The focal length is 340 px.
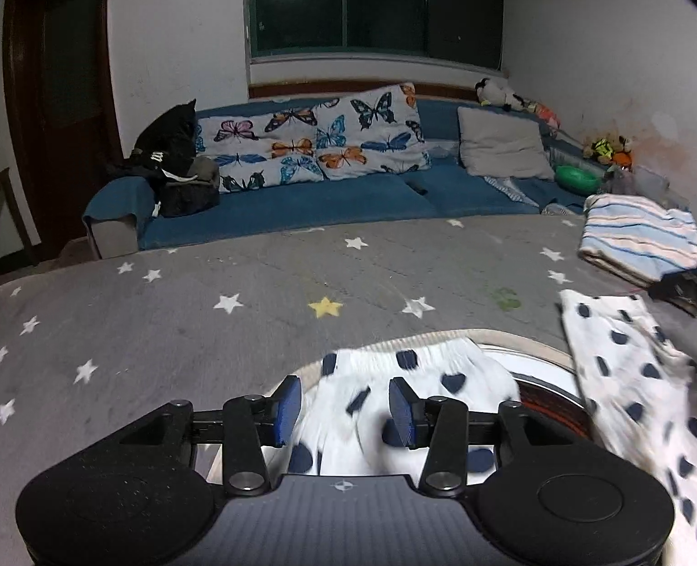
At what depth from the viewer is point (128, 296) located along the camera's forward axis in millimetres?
277

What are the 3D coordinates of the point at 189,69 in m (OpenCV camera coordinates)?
(-0.856, -1.183, 1.410)

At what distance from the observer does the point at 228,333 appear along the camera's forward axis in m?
0.240

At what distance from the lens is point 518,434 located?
7.2cm

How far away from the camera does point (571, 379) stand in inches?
7.79

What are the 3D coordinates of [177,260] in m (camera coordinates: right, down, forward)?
(-0.182, -0.025, 0.326)

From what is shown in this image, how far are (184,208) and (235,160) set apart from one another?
1.289ft

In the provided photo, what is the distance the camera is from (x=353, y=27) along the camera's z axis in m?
1.988

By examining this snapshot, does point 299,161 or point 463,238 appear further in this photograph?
point 299,161

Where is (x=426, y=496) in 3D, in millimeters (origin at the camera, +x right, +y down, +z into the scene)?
(15, 41, 55)

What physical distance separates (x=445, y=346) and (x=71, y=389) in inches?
11.06

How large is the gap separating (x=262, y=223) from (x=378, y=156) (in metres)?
0.770

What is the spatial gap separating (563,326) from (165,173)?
1.378 metres

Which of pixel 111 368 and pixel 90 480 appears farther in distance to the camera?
pixel 111 368

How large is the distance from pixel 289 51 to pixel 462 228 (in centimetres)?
235.9

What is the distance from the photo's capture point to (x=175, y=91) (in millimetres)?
1460

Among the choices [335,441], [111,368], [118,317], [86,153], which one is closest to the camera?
[335,441]

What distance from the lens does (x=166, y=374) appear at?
0.671 ft

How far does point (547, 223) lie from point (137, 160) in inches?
56.94

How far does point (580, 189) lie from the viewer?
1.462 metres

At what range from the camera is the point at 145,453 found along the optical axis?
0.191ft

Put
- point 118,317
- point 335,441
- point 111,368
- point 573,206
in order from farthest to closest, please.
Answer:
1. point 573,206
2. point 118,317
3. point 111,368
4. point 335,441

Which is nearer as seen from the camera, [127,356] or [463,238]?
[127,356]
